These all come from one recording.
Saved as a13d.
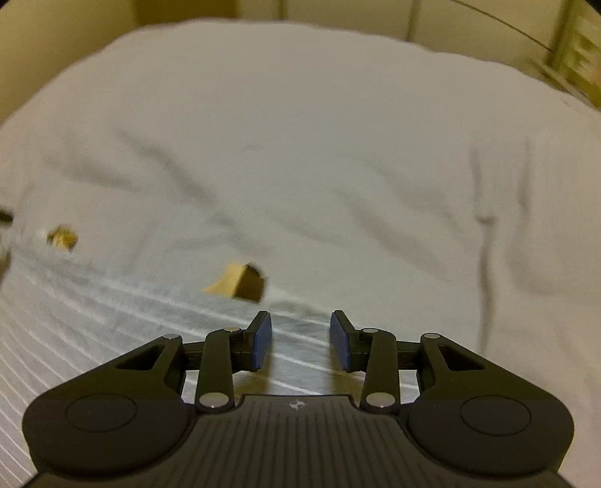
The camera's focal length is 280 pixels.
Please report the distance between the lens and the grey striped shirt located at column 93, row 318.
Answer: ~16.7cm.
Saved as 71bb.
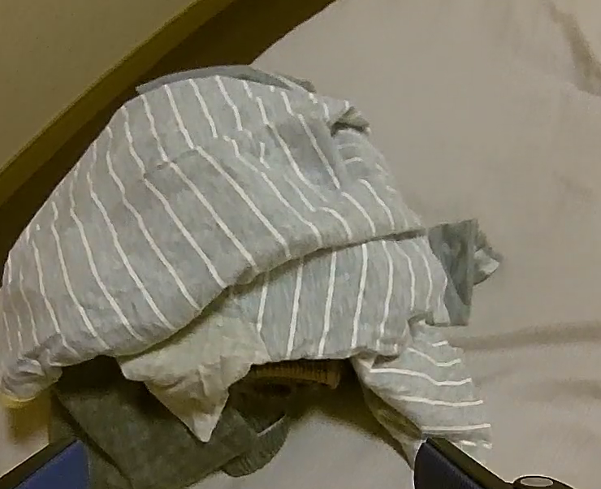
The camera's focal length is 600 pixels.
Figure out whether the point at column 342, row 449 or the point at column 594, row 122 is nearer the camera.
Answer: The point at column 342, row 449.
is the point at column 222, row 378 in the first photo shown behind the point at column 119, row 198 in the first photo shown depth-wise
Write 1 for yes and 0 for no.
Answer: 0
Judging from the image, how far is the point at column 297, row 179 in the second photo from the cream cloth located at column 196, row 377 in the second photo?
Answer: ~12.4cm.
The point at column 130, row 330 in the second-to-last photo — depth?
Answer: ~16.2cm.
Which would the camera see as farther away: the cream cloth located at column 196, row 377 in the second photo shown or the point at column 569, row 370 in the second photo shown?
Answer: The point at column 569, row 370 in the second photo shown.
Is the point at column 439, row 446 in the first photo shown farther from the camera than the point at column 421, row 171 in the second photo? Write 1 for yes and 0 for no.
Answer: 0
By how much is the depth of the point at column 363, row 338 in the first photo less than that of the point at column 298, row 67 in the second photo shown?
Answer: 47.2cm.
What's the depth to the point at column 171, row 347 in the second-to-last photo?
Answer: ~8.3cm.
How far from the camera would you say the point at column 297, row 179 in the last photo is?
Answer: ~34.3cm.
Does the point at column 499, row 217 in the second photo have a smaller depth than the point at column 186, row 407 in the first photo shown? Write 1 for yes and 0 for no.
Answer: 0
